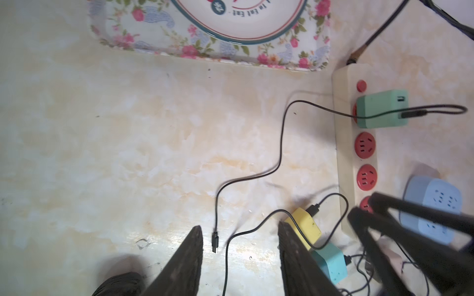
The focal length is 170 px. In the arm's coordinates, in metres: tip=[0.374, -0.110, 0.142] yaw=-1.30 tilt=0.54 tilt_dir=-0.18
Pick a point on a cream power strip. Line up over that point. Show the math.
Cream power strip: pixel (346, 154)
Spot straight below the gripper: (213, 184)
Offset right in the picture ≈ 0.196 m
Offset up in the picture ≈ 0.037 m
Picture right, in the arm's axes = (cos(yaw), sin(yaw)) = (cos(-1.30), sin(-1.30)) = (0.267, -0.964)
Picture up, in the arm's axes = (-sin(yaw), cos(yaw)) = (0.964, 0.267)
Move = offset right · picture right + offset up · picture up = 0.196 · (0.267, -0.964) + 0.037 · (0.964, 0.267) = (0.088, -0.179) m
Goal = tip + move = (0.374, -0.110) + (0.088, -0.179) = (0.462, -0.289) m
Distance to move = √(0.088² + (-0.179)²) = 0.199 m
Lined up before moving (within 0.02 m)? 0.199 ≥ 0.02, so no
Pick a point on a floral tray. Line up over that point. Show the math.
Floral tray: pixel (117, 38)
Spot straight below the gripper: (213, 184)
Offset right in the picture ≈ -0.109 m
Offset up in the picture ≈ 0.163 m
Picture right, in the arm's axes = (cos(yaw), sin(yaw)) = (cos(-1.30), sin(-1.30)) = (0.267, -0.964)
Picture up, in the arm's axes = (-sin(yaw), cos(yaw)) = (0.964, 0.267)
Move = offset right · picture right + offset up · picture up = -0.109 · (0.267, -0.964) + 0.163 · (0.964, 0.267) = (0.128, 0.149) m
Goal = tip + move = (0.374, -0.110) + (0.128, 0.149) = (0.502, 0.039) m
Distance to move = √(0.128² + 0.149²) = 0.196 m
Lined up before moving (within 0.02 m)? 0.196 ≥ 0.02, so no
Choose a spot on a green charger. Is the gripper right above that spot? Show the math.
Green charger: pixel (382, 109)
Spot straight below the gripper: (213, 184)
Offset right in the picture ≈ 0.193 m
Offset up in the picture ≈ 0.090 m
Picture right, in the arm's axes = (cos(yaw), sin(yaw)) = (cos(-1.30), sin(-1.30)) = (0.267, -0.964)
Picture up, in the arm's axes = (-sin(yaw), cos(yaw)) = (0.964, 0.267)
Move = offset right · picture right + offset up · picture up = 0.193 · (0.267, -0.964) + 0.090 · (0.964, 0.267) = (0.138, -0.162) m
Goal = tip + move = (0.374, -0.110) + (0.138, -0.162) = (0.512, -0.272) m
Distance to move = √(0.138² + (-0.162)²) = 0.213 m
Lined up (within 0.02 m)? 0.213 ≥ 0.02, so no
